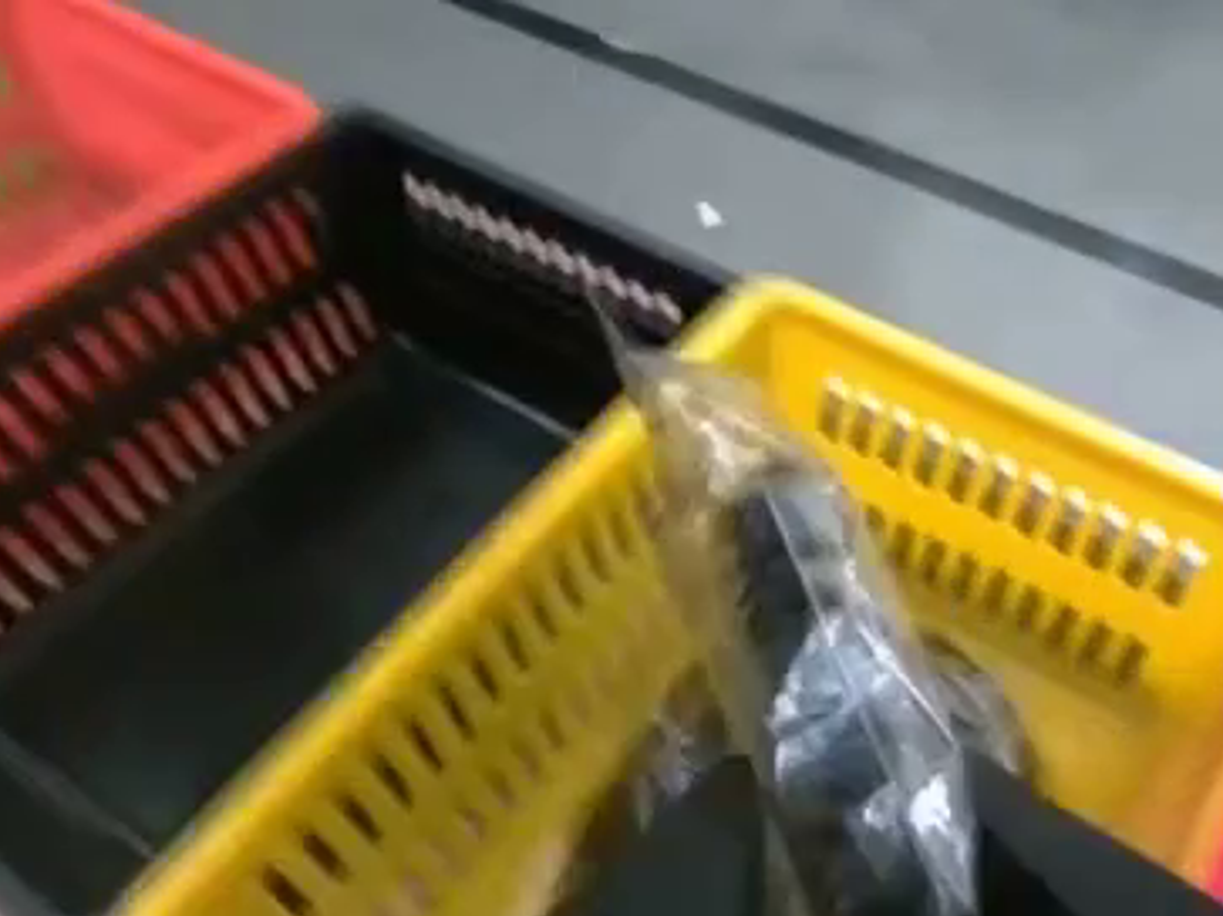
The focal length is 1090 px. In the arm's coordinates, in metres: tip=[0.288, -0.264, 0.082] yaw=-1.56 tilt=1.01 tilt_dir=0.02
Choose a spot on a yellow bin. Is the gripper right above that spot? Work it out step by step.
Yellow bin: pixel (1113, 574)
Going straight down, the gripper lands at: (861, 789)
Offset right in the picture ≈ 0.053 m
Offset up in the picture ≈ 0.071 m
Picture right, in the arm's axes = (cos(yaw), sin(yaw)) = (cos(-1.56), sin(-1.56)) = (0.011, -1.000)
Picture up, in the arm's axes = (-sin(yaw), cos(yaw)) = (1.000, 0.011)
Move = offset right × picture right + offset up × picture up = 0.053 × (0.011, -1.000) + 0.071 × (1.000, 0.011) = (0.072, -0.052) m
New position = tip + move = (0.288, -0.264) + (0.072, -0.052) = (0.360, -0.316) m
Distance to move = √(0.072² + (-0.052)²) = 0.089 m
Lined up (within 0.02 m)? 0.089 ≥ 0.02, so no
